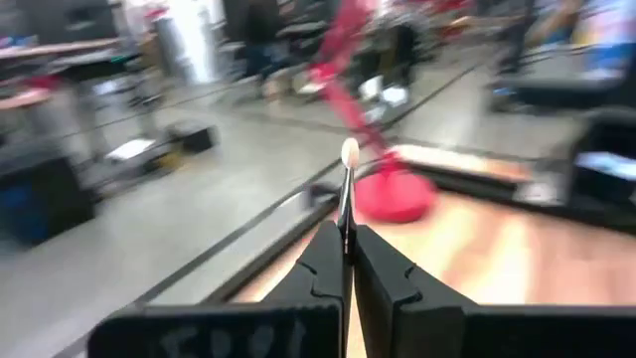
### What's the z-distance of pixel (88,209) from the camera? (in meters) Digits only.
2.159

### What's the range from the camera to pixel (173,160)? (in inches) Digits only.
119.2

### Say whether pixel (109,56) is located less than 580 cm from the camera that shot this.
Yes.

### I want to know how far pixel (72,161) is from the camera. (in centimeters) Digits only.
201.4

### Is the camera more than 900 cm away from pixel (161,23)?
No.

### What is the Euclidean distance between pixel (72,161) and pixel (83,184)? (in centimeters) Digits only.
16.8

